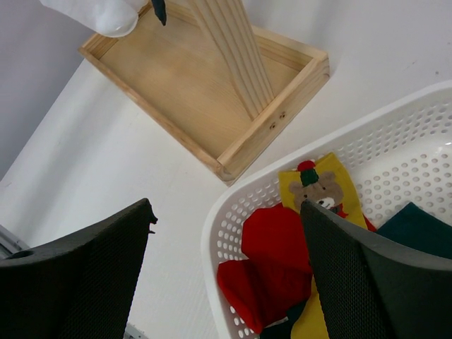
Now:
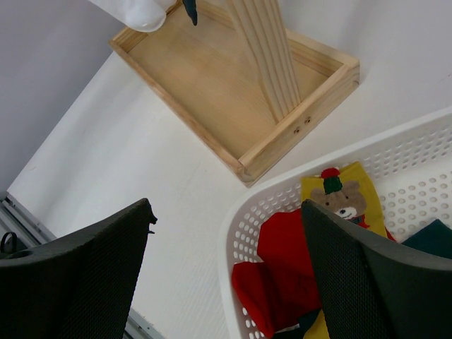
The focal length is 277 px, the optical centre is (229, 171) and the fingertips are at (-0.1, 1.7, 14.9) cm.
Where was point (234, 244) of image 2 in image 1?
[218, 244]
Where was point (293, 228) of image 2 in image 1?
[275, 223]
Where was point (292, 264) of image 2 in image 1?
[276, 258]
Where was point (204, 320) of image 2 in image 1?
[195, 323]
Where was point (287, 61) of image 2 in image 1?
[256, 58]
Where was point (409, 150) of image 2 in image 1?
[381, 138]
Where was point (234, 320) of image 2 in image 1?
[222, 319]
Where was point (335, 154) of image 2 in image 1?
[310, 146]
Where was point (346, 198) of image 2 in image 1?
[323, 189]
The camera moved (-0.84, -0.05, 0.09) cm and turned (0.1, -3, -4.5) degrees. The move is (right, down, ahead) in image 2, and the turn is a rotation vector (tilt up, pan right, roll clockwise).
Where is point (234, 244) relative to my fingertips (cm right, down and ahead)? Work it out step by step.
Same point in image 1: (218, 244)
Lens distortion: small
With the camera's turn undone = (218, 244) rotated by (-0.1, 3, 4.5) degrees = (227, 244)
Disparity in x = 227 - 234 = -7 px, too small to triangulate
Estimated depth ≈ 30.2 cm
Right of the camera = (x - centre x) * depth / focal length = (234 - 229) * 30.2 / 277 = 0.5 cm
Down from the camera = (y - centre y) * depth / focal length = (244 - 171) * 30.2 / 277 = 8.0 cm
From the fingertips = (right, down, depth) - fingertips = (0.5, 8.0, 30.2) - (-0.1, 1.7, 14.9) = (0.6, 6.3, 15.3) cm
Between the fingers? no
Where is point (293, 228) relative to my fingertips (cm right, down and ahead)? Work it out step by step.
Same point in image 1: (275, 223)
Lens distortion: small
With the camera's turn undone = (275, 223) rotated by (-0.1, 3, 4.5) degrees = (286, 228)
Disparity in x = 286 - 293 = -7 px, too small to triangulate
Estimated depth ≈ 29.8 cm
Right of the camera = (x - centre x) * depth / focal length = (293 - 229) * 29.8 / 277 = 6.9 cm
Down from the camera = (y - centre y) * depth / focal length = (228 - 171) * 29.8 / 277 = 6.1 cm
From the fingertips = (right, down, depth) - fingertips = (6.9, 6.1, 29.8) - (-0.1, 1.7, 14.9) = (7.0, 4.4, 14.9) cm
Between the fingers? no
